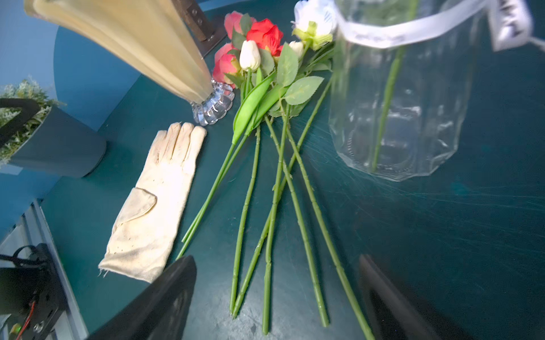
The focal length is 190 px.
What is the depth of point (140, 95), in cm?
56.2
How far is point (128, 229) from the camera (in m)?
0.312
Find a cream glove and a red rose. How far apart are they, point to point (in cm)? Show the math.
Cream glove: at (144, 230), depth ≈ 30.1 cm
Red rose: at (265, 33), depth ≈ 32.1 cm
Gap in the image plane ≈ 35.8 cm
Depth gap = 32.1 - 30.1 = 2.0 cm
Distance = sqrt(gap in the image plane^2 + depth gap^2) = sqrt(35.8^2 + 2.0^2) = 35.9 cm
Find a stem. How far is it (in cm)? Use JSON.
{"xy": [258, 132], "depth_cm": 29.9}
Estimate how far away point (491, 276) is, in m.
0.144
